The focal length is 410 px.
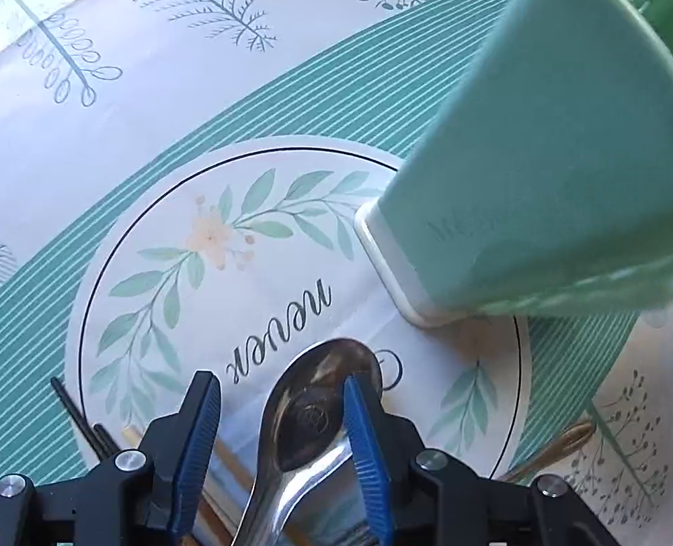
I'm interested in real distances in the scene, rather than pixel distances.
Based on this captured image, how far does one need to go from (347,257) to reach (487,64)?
11.7 centimetres

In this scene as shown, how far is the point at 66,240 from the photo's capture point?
0.158 m

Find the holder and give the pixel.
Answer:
[563, 150]

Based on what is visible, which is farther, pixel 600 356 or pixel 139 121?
pixel 600 356

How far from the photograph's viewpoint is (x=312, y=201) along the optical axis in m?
0.185

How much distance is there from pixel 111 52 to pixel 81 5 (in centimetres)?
5.9

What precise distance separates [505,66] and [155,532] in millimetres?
112

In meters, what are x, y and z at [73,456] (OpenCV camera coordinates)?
(-0.112, 0.082, 0.140)

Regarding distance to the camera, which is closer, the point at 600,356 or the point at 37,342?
the point at 37,342

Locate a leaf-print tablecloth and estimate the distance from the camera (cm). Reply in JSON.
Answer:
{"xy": [24, 150], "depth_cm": 16.1}

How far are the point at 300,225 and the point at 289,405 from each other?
0.262ft

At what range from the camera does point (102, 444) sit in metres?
0.144

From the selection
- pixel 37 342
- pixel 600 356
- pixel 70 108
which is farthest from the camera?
pixel 600 356

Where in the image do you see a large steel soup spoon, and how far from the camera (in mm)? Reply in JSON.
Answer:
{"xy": [313, 419], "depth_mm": 139}

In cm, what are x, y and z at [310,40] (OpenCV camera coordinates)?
(-1.1, -13.0, 20.5)

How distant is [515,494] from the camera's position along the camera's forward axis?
70 mm

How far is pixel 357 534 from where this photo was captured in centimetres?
15.7

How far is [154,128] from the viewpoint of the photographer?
177mm

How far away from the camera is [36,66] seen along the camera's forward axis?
17.1 centimetres

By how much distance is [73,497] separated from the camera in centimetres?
6.1
